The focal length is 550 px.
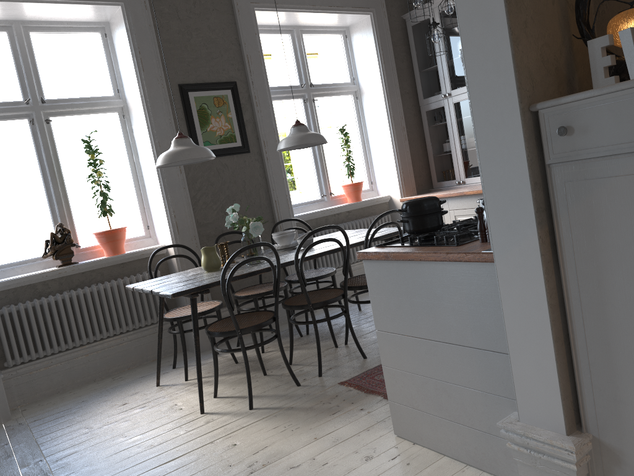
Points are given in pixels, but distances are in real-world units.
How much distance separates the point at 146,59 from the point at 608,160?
3773 millimetres

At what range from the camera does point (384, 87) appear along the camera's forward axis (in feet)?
18.7

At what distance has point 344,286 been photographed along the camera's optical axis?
3.54 meters

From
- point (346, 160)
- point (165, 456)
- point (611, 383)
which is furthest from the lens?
point (346, 160)

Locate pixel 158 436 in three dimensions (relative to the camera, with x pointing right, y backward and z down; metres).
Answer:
(-0.98, -2.95, 1.07)

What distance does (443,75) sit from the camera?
560 cm

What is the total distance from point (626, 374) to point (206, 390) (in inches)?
105

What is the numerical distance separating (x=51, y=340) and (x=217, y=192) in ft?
5.50

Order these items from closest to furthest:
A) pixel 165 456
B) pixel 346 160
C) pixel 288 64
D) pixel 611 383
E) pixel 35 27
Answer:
pixel 611 383, pixel 165 456, pixel 35 27, pixel 346 160, pixel 288 64

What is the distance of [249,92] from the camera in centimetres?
481

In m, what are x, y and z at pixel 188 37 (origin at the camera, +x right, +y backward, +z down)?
(-1.25, -4.49, -1.64)

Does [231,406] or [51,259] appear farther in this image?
[51,259]

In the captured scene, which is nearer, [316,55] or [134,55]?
[134,55]

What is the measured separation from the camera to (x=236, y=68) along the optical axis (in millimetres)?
4745

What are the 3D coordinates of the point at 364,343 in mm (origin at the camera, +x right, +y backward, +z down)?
(169, -3903, 747)

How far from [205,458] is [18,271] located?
95.5 inches

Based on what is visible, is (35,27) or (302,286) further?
(35,27)

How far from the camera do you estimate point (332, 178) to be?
10.2 m

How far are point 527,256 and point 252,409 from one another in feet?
6.55

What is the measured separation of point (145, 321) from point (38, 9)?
2435 millimetres

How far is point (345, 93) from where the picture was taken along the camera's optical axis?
5.93 meters

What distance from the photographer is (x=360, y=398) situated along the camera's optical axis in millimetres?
2960

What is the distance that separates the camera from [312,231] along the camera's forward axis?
3.28 m
